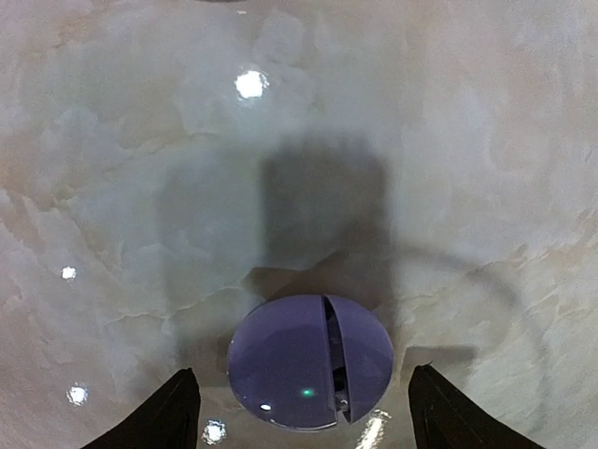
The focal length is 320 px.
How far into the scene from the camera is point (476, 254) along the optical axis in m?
0.097

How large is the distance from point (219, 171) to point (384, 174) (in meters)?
0.047

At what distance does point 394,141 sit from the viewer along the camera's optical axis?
8.8 cm

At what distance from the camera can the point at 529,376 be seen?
0.374 feet

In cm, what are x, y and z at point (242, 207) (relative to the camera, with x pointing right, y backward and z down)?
(-1.7, -9.0, -0.5)

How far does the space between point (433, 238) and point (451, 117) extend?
3.8 centimetres

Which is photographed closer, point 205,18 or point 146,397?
point 205,18

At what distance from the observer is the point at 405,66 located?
83 mm

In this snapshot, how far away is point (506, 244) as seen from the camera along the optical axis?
0.097m

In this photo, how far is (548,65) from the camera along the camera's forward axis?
3.23 inches

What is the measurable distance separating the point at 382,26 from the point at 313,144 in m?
0.042

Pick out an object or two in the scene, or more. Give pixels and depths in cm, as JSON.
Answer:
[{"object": "charging case", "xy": [299, 365], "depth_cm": 8.0}]

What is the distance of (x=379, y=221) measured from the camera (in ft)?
0.305

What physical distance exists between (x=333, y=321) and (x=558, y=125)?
107 millimetres

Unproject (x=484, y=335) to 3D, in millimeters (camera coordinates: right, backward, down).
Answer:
(72, -105, 44)

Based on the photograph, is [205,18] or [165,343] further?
[165,343]

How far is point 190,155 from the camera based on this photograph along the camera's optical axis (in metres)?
0.086
